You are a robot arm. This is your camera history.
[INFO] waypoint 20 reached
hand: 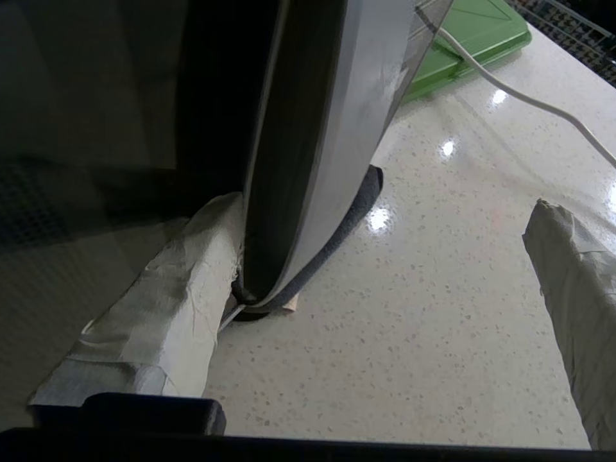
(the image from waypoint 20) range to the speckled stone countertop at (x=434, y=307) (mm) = 323
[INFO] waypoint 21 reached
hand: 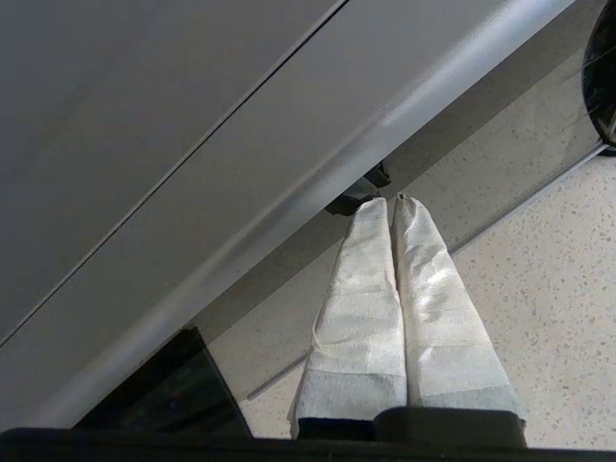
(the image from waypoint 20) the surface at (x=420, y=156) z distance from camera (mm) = 407
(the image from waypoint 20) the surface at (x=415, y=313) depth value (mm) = 317
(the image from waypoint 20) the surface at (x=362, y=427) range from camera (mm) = 267
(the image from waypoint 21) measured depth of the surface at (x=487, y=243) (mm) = 334
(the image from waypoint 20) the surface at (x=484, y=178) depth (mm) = 404
